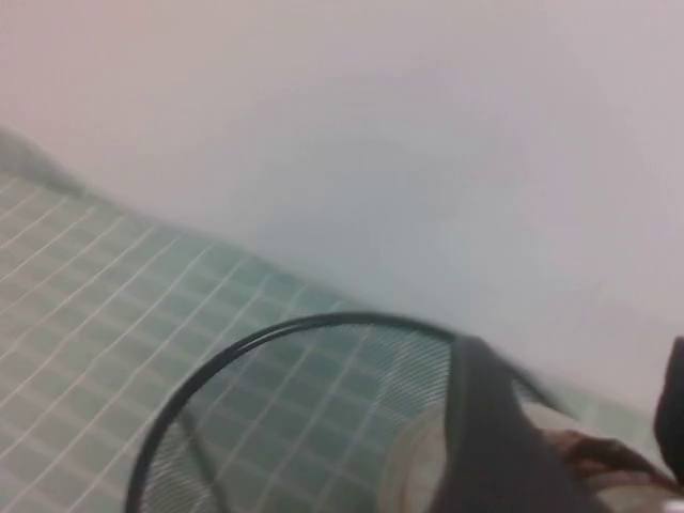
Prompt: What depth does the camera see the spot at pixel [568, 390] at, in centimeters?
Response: The spot at pixel [568, 390] sits about 64.6 cm away.

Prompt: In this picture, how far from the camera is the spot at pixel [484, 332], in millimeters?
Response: About 647 mm.

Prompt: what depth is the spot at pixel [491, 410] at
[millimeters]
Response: I'd estimate 89 mm.

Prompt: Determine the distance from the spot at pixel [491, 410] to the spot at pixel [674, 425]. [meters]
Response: The distance is about 0.049 m.

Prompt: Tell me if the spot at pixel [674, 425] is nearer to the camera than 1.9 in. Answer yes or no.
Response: no

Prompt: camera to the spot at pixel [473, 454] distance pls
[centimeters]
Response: It's 7.9 cm away.

